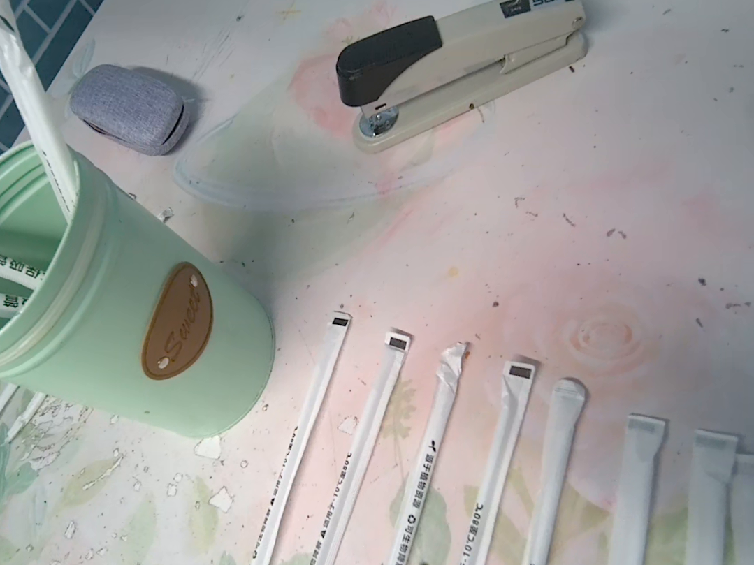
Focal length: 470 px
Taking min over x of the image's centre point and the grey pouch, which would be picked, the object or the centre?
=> the object
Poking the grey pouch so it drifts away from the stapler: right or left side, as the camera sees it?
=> right
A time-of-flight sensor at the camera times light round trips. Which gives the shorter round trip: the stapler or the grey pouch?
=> the stapler
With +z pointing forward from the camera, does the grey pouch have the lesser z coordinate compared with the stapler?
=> no
